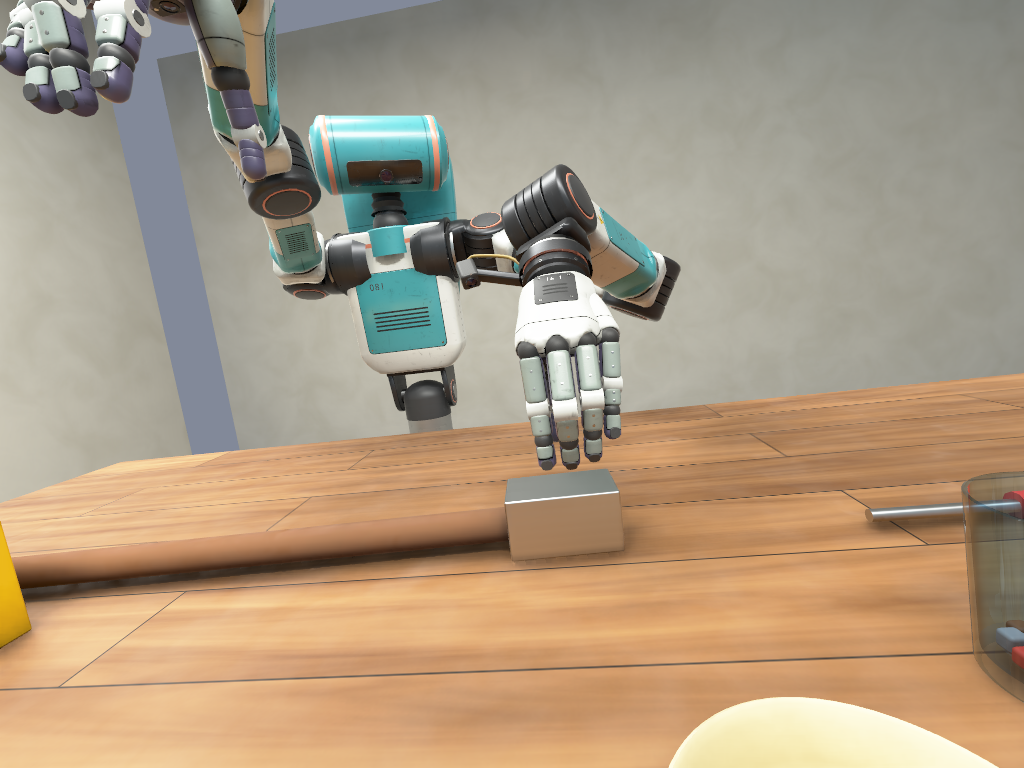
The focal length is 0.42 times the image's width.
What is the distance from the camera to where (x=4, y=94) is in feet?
8.694

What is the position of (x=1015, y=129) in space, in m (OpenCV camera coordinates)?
(3.704, -1.872, 3.376)

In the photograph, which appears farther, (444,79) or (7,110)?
(444,79)

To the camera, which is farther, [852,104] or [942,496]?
[852,104]

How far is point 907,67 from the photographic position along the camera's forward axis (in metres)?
3.381

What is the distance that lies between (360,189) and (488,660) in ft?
2.749

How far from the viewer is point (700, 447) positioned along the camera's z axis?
1.911ft

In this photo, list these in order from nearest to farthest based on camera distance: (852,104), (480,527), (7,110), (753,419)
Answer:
(480,527) < (753,419) < (7,110) < (852,104)

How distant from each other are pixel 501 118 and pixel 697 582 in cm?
408.6

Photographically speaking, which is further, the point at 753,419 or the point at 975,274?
the point at 975,274

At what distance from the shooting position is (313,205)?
26.55 inches

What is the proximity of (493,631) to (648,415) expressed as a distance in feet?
1.840

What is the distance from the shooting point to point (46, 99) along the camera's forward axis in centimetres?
21.9

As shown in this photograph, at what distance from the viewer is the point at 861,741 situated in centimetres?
16.0

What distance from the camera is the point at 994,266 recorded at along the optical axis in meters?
3.524

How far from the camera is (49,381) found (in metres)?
2.722

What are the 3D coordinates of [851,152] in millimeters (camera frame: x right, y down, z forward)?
(2589, -1765, 3499)

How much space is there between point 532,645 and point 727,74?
14.453 ft

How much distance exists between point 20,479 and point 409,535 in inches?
134.39

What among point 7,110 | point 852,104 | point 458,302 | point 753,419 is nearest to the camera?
point 753,419

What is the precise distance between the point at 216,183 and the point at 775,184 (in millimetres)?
4653

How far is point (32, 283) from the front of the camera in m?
2.688

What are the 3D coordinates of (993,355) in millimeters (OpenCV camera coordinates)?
(3797, -225, 3619)
